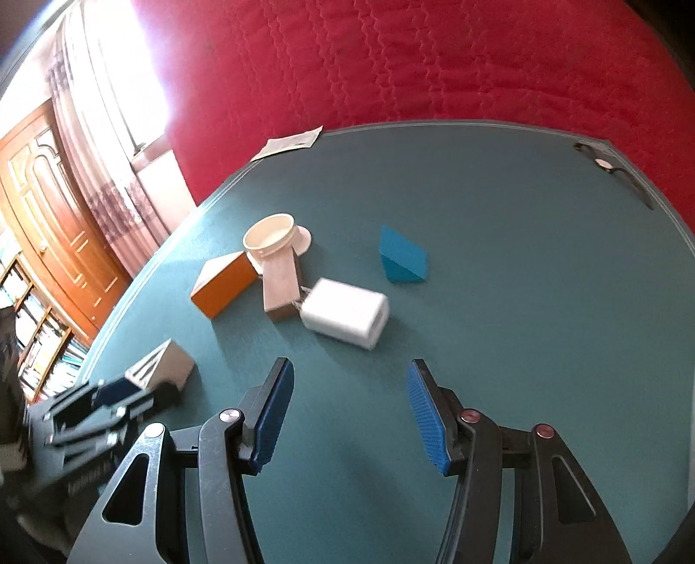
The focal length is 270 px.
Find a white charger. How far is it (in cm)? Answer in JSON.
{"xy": [351, 314], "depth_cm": 14.3}
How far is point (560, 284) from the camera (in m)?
0.14
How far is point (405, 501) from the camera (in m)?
0.09
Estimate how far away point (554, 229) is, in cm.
17.3
